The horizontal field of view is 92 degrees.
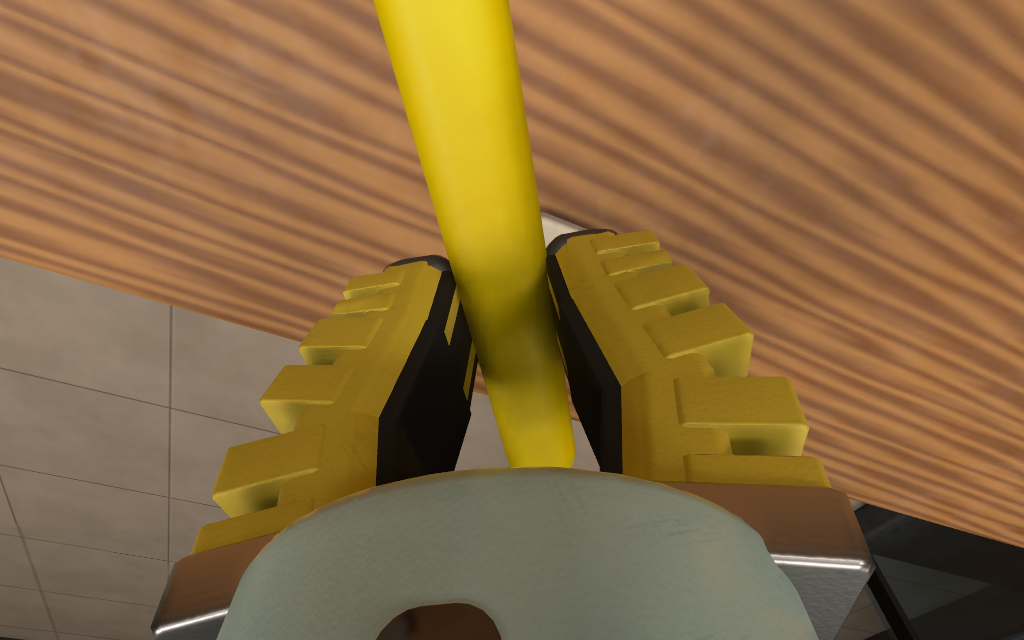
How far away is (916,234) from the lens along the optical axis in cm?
33.2

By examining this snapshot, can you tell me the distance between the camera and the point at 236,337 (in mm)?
1502

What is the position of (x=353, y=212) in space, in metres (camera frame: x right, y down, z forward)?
(-0.101, -0.068, 0.317)

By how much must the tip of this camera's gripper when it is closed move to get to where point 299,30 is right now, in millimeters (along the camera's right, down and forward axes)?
(-107, -148, 135)

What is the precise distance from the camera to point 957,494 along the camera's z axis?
0.533 metres

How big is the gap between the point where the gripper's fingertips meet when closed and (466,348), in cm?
1.2

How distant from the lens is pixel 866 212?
0.321 m

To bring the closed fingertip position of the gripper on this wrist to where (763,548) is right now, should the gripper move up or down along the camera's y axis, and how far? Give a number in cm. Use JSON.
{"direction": "down", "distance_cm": 2.2}

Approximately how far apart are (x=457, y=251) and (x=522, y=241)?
0.045 ft

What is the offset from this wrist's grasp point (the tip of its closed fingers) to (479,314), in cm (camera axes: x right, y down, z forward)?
(-0.7, -0.2, -0.4)

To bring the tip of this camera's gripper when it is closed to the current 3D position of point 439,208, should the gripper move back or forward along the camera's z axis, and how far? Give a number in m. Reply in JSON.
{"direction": "back", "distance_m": 0.019}

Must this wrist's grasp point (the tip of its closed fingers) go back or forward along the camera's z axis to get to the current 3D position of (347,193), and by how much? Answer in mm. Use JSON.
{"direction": "forward", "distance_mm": 190}

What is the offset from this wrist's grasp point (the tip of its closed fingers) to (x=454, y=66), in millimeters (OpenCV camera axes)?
(-9, -43, -37)

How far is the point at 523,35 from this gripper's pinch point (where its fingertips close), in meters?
0.201

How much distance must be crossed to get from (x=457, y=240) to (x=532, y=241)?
0.051 ft

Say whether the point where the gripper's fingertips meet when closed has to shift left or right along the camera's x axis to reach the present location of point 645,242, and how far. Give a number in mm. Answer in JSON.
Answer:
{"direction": "right", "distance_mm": 29}

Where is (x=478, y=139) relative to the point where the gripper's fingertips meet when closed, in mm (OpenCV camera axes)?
(-5, -33, -30)

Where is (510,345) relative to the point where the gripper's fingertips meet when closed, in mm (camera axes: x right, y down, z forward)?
(0, 5, 0)

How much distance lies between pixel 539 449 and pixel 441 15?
0.109m

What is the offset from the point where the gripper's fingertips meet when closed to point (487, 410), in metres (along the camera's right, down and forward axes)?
(-0.084, 0.312, 1.607)
